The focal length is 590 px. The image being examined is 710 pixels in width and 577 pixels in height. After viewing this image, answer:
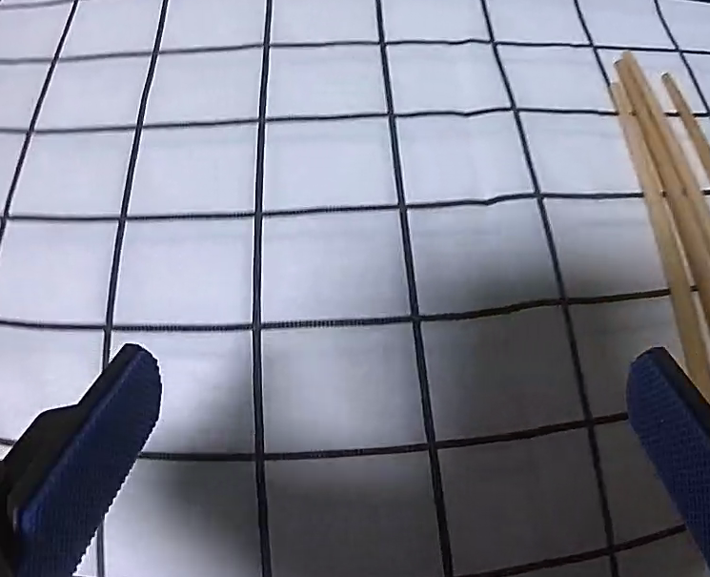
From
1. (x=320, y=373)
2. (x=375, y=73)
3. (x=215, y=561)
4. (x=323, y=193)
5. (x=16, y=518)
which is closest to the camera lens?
(x=16, y=518)

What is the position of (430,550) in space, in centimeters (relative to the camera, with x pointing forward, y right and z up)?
(14.6, 1.9, -7.1)

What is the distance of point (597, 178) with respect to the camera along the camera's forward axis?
0.640 ft

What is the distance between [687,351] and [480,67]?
13.4 centimetres

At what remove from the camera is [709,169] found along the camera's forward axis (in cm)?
19.7

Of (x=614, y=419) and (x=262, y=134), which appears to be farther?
(x=262, y=134)

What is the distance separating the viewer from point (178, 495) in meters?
0.15

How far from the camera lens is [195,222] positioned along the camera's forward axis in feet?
0.61

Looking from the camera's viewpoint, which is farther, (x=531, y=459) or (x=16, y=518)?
(x=531, y=459)

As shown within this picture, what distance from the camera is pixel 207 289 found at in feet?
0.58

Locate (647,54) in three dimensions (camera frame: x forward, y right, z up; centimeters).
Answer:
(22.4, 13.2, 10.1)

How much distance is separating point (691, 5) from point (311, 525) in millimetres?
290

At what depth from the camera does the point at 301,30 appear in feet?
0.73

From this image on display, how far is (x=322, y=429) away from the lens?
0.16 metres

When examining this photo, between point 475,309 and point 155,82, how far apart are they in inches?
5.80

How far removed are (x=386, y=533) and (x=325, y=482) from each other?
0.071 ft

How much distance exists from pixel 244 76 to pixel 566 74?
130 millimetres

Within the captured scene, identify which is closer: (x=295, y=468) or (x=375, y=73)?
(x=295, y=468)

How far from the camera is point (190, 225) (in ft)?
0.61

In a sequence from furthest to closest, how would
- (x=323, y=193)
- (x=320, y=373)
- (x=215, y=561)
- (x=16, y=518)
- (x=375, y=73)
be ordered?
(x=375, y=73) → (x=323, y=193) → (x=320, y=373) → (x=215, y=561) → (x=16, y=518)

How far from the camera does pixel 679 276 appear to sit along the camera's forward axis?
0.18 m

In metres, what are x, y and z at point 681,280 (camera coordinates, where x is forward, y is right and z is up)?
(0.176, 0.110, -0.001)

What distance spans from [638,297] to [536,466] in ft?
0.22
